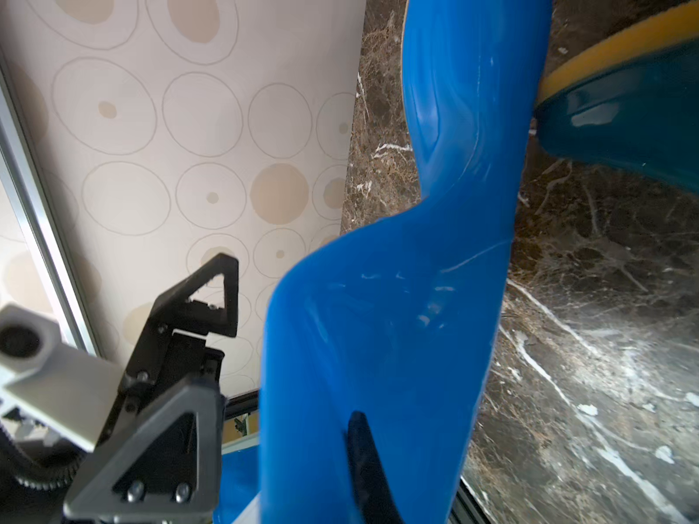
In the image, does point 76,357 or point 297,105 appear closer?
point 76,357

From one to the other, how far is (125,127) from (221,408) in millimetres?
409

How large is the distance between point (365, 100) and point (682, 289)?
0.375 meters

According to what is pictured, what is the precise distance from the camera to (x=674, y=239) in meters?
0.165

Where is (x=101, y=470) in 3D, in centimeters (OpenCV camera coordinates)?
(-10.8, 8.4, 12.5)

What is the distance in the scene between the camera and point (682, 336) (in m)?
0.167

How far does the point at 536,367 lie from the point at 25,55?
0.592 meters

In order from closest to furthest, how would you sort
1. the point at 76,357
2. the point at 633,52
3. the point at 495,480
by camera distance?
1. the point at 633,52
2. the point at 76,357
3. the point at 495,480

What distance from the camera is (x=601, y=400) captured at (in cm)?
20.5

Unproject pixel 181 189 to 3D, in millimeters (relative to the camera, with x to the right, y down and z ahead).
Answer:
(-259, -104, 445)

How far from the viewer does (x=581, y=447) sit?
220 millimetres

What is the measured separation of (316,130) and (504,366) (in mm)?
426

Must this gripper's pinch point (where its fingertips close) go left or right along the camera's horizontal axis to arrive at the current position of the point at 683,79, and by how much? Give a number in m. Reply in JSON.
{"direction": "right", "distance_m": 0.112}

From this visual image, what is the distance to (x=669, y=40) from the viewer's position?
0.099 metres

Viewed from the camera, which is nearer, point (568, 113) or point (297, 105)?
point (568, 113)

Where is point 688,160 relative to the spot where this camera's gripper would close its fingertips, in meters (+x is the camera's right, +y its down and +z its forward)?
(0.122, -0.084, 0.010)

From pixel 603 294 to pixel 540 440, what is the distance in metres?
0.129

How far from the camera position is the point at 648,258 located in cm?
17.6

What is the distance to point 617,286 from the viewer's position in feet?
0.623

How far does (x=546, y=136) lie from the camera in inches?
5.85

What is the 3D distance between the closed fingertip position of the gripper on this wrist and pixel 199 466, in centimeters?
9.7

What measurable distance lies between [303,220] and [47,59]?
377mm

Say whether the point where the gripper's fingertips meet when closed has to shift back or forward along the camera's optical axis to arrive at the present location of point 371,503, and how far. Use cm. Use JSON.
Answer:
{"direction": "back", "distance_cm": 3.4}

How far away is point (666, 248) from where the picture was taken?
16.9 cm

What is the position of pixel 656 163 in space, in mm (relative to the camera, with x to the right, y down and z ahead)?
(119, -36, 115)

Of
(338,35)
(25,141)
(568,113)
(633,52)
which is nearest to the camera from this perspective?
(633,52)

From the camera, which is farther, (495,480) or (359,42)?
(359,42)
